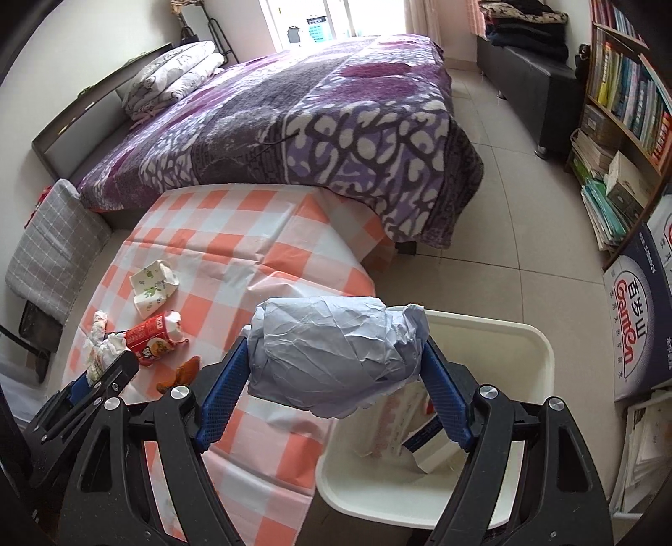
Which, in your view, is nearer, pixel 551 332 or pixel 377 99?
pixel 377 99

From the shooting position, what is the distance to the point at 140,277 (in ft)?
1.097

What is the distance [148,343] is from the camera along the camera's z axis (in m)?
0.265

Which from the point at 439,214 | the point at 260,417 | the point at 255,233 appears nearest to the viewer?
the point at 260,417

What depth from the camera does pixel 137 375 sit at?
283 millimetres

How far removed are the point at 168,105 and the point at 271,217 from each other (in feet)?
5.175

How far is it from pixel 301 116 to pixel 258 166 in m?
0.127

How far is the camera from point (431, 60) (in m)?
0.523

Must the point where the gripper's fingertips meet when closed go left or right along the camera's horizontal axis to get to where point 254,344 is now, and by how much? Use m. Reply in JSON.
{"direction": "left", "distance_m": 0.037}

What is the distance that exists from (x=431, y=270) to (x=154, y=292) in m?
0.560

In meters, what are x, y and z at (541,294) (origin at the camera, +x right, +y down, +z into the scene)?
(0.494, 0.049, 0.478)

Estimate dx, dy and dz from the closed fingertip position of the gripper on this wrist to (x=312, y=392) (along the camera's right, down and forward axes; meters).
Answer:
(-0.011, 0.012, -0.030)

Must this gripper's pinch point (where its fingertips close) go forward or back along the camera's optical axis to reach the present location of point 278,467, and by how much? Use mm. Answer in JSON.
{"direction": "forward", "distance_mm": 69}

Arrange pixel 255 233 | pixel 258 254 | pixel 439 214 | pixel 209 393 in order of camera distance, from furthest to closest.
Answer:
1. pixel 439 214
2. pixel 255 233
3. pixel 258 254
4. pixel 209 393

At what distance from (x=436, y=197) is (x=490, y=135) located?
2.708ft

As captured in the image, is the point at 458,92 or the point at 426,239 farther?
the point at 458,92

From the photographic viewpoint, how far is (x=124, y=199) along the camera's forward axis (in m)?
0.705

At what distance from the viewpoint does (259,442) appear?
0.215m

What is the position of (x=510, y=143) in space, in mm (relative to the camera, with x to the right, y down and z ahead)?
(730, -547, 800)

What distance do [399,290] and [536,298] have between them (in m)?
0.346

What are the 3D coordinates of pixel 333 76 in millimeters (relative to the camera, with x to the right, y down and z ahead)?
(-6, -490, 505)

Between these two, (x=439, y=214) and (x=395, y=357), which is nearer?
(x=395, y=357)

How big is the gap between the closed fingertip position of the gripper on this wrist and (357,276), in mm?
209

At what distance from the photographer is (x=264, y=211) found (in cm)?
39.9

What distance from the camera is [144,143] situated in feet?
2.212

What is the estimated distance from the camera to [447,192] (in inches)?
15.00

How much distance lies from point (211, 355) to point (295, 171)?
0.333m
